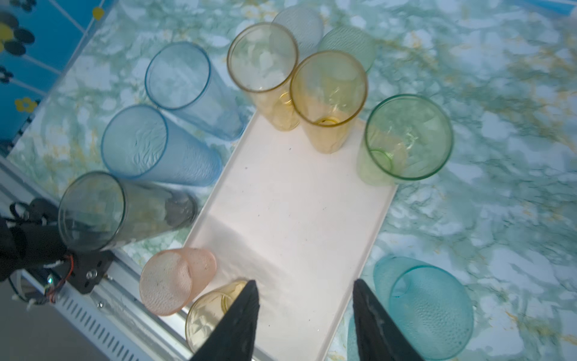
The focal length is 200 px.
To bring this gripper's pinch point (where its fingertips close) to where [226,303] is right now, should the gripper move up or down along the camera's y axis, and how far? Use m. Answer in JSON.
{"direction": "down", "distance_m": 0.104}

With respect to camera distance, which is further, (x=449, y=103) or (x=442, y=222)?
(x=449, y=103)

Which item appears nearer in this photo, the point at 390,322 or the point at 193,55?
the point at 390,322

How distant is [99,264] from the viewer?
0.345 m

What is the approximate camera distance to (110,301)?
1.099 feet

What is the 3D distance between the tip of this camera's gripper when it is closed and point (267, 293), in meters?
0.257

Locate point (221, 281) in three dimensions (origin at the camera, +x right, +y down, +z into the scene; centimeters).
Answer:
(-12.7, 16.0, 32.9)

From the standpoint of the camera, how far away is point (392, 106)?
217mm

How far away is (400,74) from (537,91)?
22.8 centimetres

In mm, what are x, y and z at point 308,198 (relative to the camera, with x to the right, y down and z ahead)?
(16, 34, 340)

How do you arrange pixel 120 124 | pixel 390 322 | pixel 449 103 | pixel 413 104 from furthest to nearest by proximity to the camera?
pixel 449 103
pixel 120 124
pixel 413 104
pixel 390 322

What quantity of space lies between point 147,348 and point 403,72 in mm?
608

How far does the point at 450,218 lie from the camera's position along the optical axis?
318mm

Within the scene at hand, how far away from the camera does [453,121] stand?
0.345 metres

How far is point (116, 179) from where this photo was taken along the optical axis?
21.7 centimetres

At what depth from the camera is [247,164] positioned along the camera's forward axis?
358mm

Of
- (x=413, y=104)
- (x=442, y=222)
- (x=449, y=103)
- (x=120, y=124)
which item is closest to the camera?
(x=413, y=104)

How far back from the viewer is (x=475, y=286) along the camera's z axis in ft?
0.980

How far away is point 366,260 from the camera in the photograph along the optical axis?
0.308 m

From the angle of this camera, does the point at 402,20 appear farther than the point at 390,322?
Yes

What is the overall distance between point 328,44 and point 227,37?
24.4 centimetres

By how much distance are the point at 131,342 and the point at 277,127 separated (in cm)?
39.8

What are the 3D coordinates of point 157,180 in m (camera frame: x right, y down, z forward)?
(-0.179, 0.005, 0.254)

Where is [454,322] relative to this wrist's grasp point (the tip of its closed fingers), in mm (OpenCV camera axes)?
(146, 79, 97)

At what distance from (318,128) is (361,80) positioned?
0.066m

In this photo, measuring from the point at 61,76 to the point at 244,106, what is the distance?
40.3 cm

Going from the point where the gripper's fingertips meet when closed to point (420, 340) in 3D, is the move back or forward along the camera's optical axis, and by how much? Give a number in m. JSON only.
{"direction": "forward", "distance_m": 0.099}
